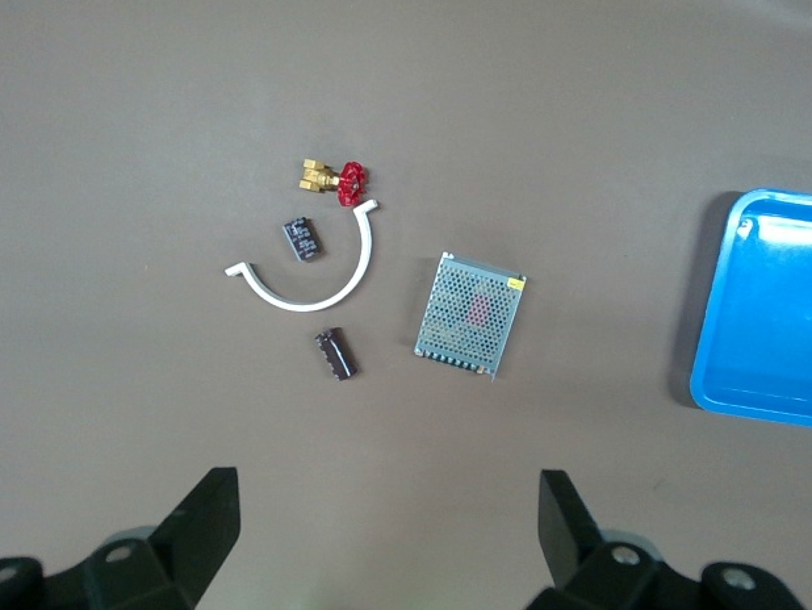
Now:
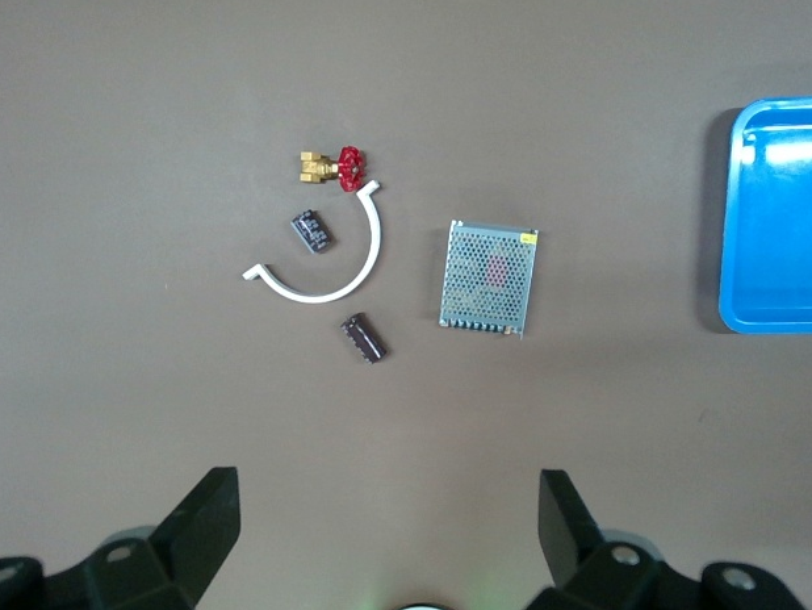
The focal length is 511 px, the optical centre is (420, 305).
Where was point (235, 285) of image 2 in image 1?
[216, 279]
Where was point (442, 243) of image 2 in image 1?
[429, 273]
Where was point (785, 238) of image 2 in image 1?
[764, 325]
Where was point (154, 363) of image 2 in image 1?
[120, 343]
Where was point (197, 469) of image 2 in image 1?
[145, 457]
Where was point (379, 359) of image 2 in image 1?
[348, 377]
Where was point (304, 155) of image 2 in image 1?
[307, 163]
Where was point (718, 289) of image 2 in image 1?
[692, 364]
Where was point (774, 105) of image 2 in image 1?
[773, 196]
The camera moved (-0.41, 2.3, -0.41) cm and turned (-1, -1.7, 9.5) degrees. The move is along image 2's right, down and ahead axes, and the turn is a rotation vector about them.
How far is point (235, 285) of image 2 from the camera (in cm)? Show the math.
Same point in image 1: (216, 279)
Lens distortion: small
Without the rotation = (216, 279) rotated by (1, 1.7, -9.5) degrees = (231, 303)
Shift in y = 303 − 285 = 18 px
Pixels from centre = 303 − 305 = -2 px
Depth = (focal length × move down − pixels from centre × move ahead) / shift = (511 × 2.3 − (-2) × (-0.41)) / 18 = (1175.3 − 0.82) / 18 = 1174.48 / 18 = 65.2 cm
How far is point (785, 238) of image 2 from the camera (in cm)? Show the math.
Same point in image 1: (764, 325)
Lens distortion: small
Without the rotation = (764, 325) rotated by (1, 1.7, -9.5) degrees = (784, 257)
Shift in y = 257 − 238 = 19 px
Pixels from centre = 257 − 305 = -48 px
Depth = (focal length × move down − pixels from centre × move ahead) / shift = (511 × 2.3 − (-48) × (-0.41)) / 19 = (1175.3 − 19.68) / 19 = 1155.62 / 19 = 60.8 cm
